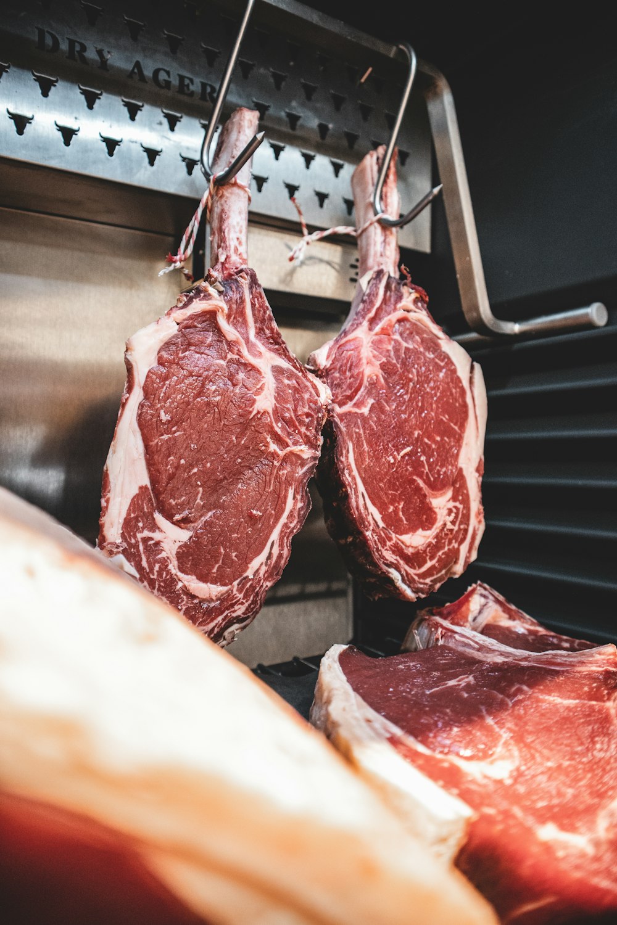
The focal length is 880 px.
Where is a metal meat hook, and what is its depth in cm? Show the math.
Position in the image: (389, 156)
Edges: (395, 227), (406, 42)
Size in pixels = √((406 - 395)² + (227 - 42)²) = 185 px
Real size ≈ 12.8 cm
Distance = focal length · real size / size in pixels = 880 · 12.8 / 185 = 60.9 cm
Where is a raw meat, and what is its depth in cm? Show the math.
Position in the image: (213, 435)
Edges: (198, 623), (239, 109)
Size in pixels = √((239 - 198)² + (623 - 109)²) = 516 px
Real size ≈ 30.3 cm
Distance = focal length · real size / size in pixels = 880 · 30.3 / 516 = 51.7 cm
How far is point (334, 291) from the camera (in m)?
0.67
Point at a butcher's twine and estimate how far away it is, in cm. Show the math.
Position in the image: (194, 229)
Edges: (161, 275), (232, 177)
Size in pixels = √((232 - 161)² + (275 - 177)²) = 121 px
Real size ≈ 7.8 cm
Distance = focal length · real size / size in pixels = 880 · 7.8 / 121 = 56.7 cm
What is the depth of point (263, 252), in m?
0.64
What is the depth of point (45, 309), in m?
0.57
